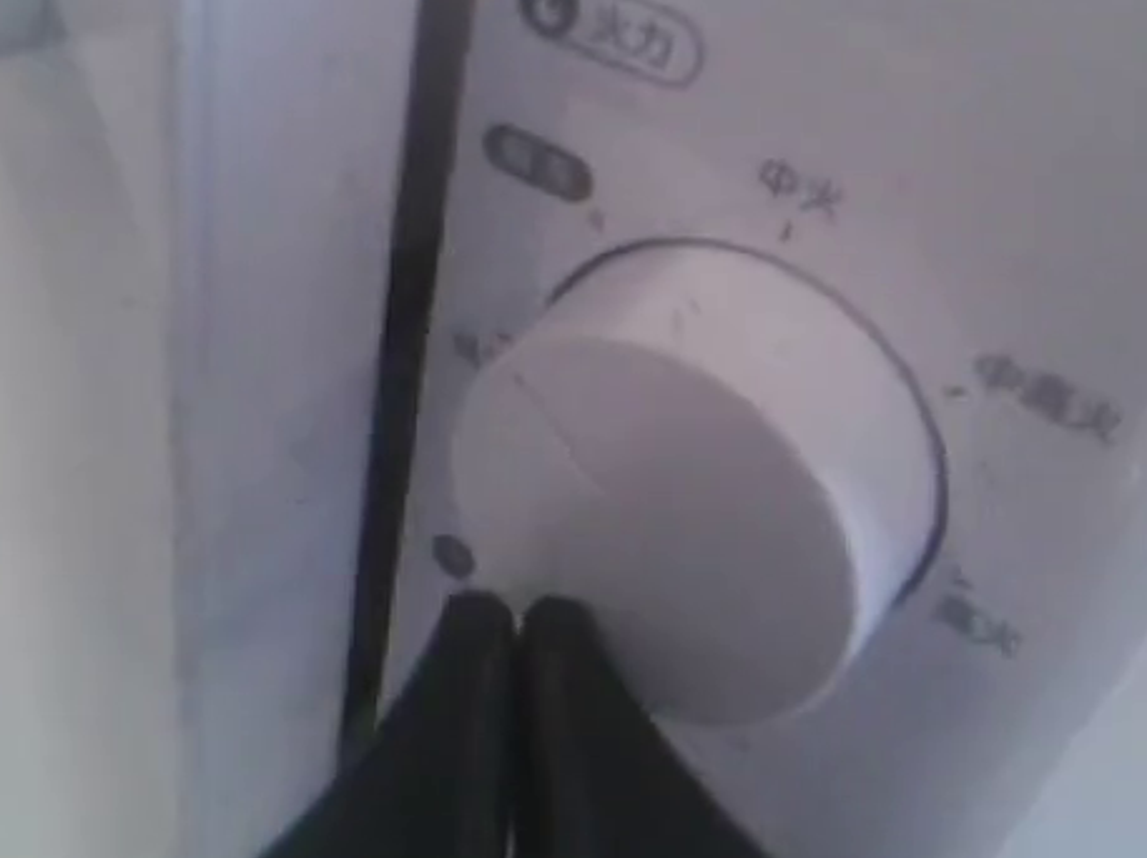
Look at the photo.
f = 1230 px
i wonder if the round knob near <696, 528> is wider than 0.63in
yes
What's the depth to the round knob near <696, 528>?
4.0in
